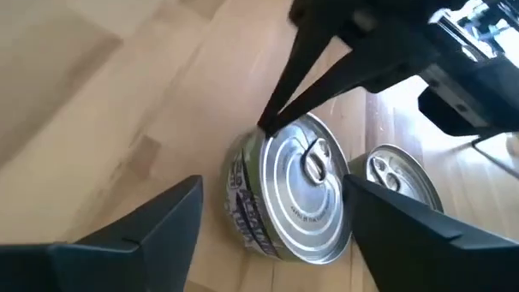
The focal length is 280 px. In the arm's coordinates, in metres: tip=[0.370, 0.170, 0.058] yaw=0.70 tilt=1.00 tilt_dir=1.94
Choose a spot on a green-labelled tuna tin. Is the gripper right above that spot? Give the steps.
Green-labelled tuna tin: at (288, 169)
Going straight down, the gripper lands at: (215, 227)
Error right in the picture ≈ 0.025 m
Error up in the picture ≈ 0.026 m
Picture right, in the arm's axes = (cos(yaw), sin(yaw)) = (cos(0.70), sin(0.70)) = (0.765, 0.644)
Picture up, in the arm's axes = (-sin(yaw), cos(yaw)) = (-0.644, 0.765)
Move = error right × picture right + error up × picture up = 0.025 × (0.765, 0.644) + 0.026 × (-0.644, 0.765) = (0.002, 0.036) m
Goal = tip + move = (0.370, 0.170) + (0.002, 0.036) = (0.372, 0.206) m
Distance to move = √(0.002² + 0.036²) = 0.036 m
Lined up (within 0.02 m)? 0.036 ≥ 0.02, so no
